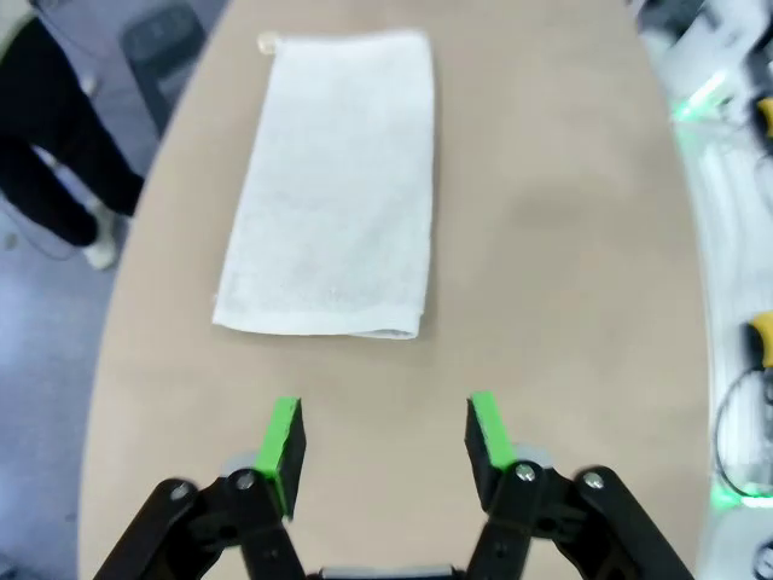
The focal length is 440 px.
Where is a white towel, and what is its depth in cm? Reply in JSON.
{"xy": [329, 254], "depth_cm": 38.1}
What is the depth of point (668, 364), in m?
0.357
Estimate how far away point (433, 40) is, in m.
0.466
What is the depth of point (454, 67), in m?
0.452
